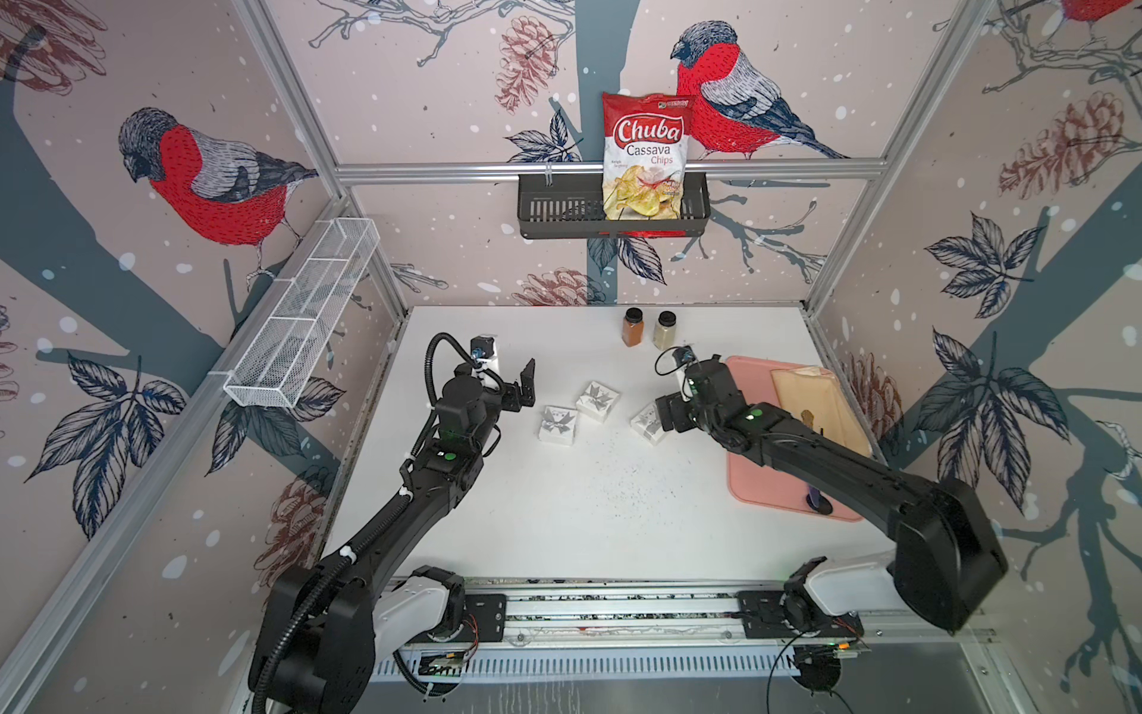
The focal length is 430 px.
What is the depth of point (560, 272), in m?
1.194
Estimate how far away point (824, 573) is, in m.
0.626
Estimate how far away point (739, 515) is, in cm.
86.8
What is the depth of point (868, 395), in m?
1.038
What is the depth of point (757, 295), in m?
1.245
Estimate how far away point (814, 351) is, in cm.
113.6
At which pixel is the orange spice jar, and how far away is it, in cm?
(632, 325), 107.8 cm
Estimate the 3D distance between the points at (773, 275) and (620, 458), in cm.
67.7
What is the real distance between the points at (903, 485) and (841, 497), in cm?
6.6
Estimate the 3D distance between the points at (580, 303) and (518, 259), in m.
0.226
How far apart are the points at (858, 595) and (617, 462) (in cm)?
47.4
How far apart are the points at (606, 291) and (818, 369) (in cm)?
58.4
